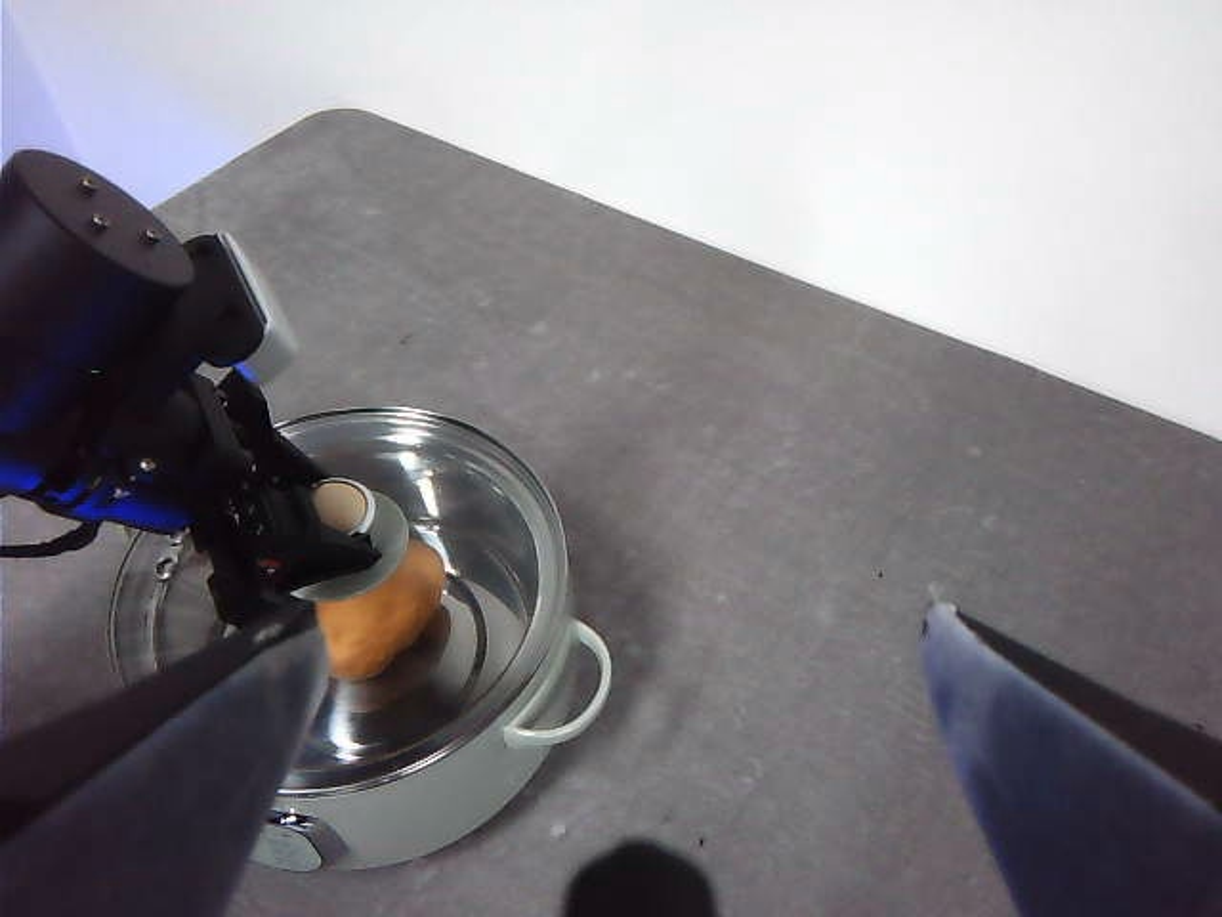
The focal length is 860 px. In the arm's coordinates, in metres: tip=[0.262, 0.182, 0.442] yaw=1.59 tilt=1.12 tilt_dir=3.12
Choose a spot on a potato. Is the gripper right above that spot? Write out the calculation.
Potato: at (384, 610)
Where the gripper would land: below the picture
Error right in the picture ≈ -0.111 m
Error up in the picture ≈ 0.201 m
Picture right, in the arm's axes = (cos(yaw), sin(yaw)) = (cos(1.59), sin(1.59)) = (-0.019, 1.000)
Picture up, in the arm's axes = (-sin(yaw), cos(yaw)) = (-1.000, -0.019)
Move = error right × picture right + error up × picture up = -0.111 × (-0.019, 1.000) + 0.201 × (-1.000, -0.019) = (-0.199, -0.115) m
Target = tip + move = (0.262, 0.182) + (-0.199, -0.115) = (0.063, 0.067) m
Length of the move = √((-0.199)² + (-0.115)²) = 0.230 m
Lined up (within 0.02 m)? 0.230 ≥ 0.02, so no
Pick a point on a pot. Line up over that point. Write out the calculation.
Pot: at (440, 784)
Where the gripper would land: below the picture
Error right in the picture ≈ -0.063 m
Error up in the picture ≈ 0.100 m
Picture right, in the arm's axes = (cos(yaw), sin(yaw)) = (cos(1.59), sin(1.59)) = (-0.019, 1.000)
Picture up, in the arm's axes = (-sin(yaw), cos(yaw)) = (-1.000, -0.019)
Move = error right × picture right + error up × picture up = -0.063 × (-0.019, 1.000) + 0.100 × (-1.000, -0.019) = (-0.099, -0.065) m
Target = tip + move = (0.262, 0.182) + (-0.099, -0.065) = (0.163, 0.117) m
Length of the move = √((-0.099)² + (-0.065)²) = 0.118 m
Lined up before the move (within 0.02 m)? 0.118 ≥ 0.02, so no
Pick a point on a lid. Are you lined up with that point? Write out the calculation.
Lid: at (480, 516)
Where the gripper would land: below the picture
Error right in the picture ≈ -0.064 m
Error up in the picture ≈ 0.266 m
Picture right, in the arm's axes = (cos(yaw), sin(yaw)) = (cos(1.59), sin(1.59)) = (-0.019, 1.000)
Picture up, in the arm's axes = (-sin(yaw), cos(yaw)) = (-1.000, -0.019)
Move = error right × picture right + error up × picture up = -0.064 × (-0.019, 1.000) + 0.266 × (-1.000, -0.019) = (-0.265, -0.069) m
Target = tip + move = (0.262, 0.182) + (-0.265, -0.069) = (-0.003, 0.113) m
Length of the move = √((-0.265)² + (-0.069)²) = 0.274 m
Lined up (within 0.02 m)? 0.274 ≥ 0.02, so no
